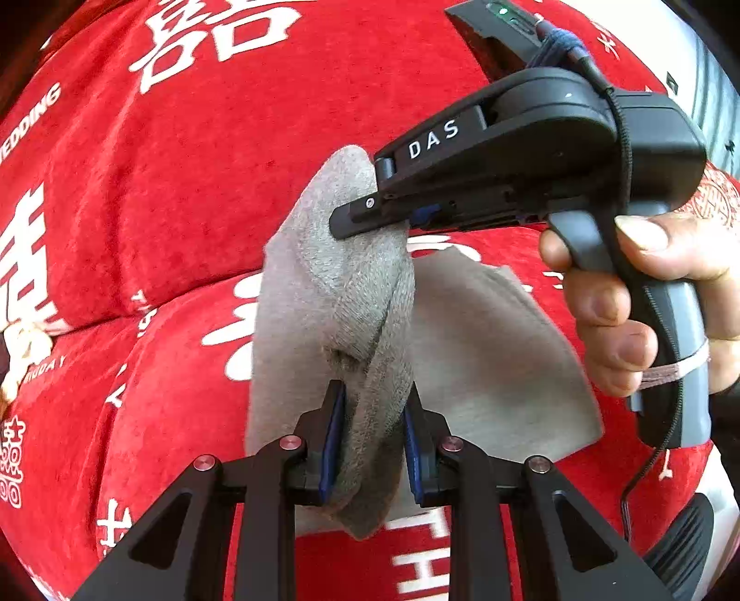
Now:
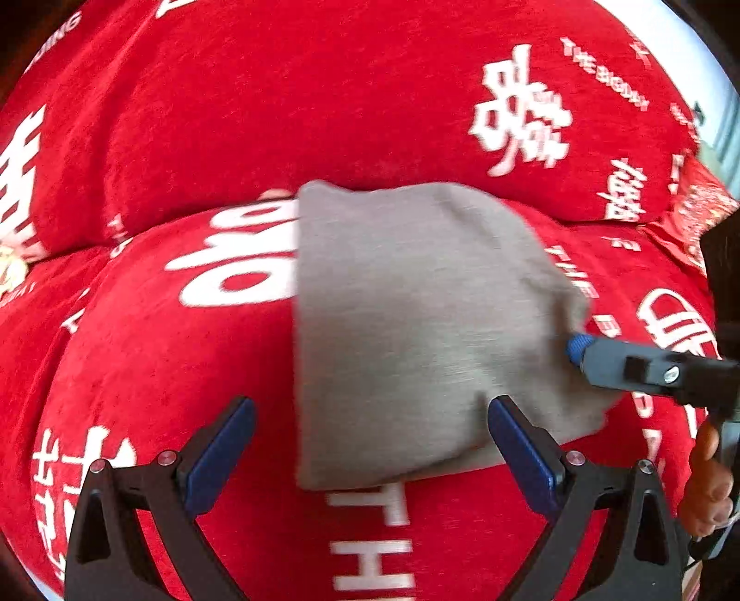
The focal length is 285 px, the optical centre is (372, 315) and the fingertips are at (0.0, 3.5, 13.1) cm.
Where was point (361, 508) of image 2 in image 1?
[412, 528]
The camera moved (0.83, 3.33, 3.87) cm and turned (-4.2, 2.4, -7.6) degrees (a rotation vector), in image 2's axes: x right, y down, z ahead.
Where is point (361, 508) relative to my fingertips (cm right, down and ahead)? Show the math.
In image 1: (412, 528)
Lens distortion: too large to triangulate
Estimated depth ≈ 12.6 cm
Right of the camera ≈ -0.6 cm
Down from the camera ≈ 10.2 cm
Offset = (right, down, depth) − fingertips = (-0.6, 10.2, 12.6) − (0.0, 3.5, 13.1) = (-0.6, 6.7, -0.5) cm
If I closed now, would that point be between the fingertips? no
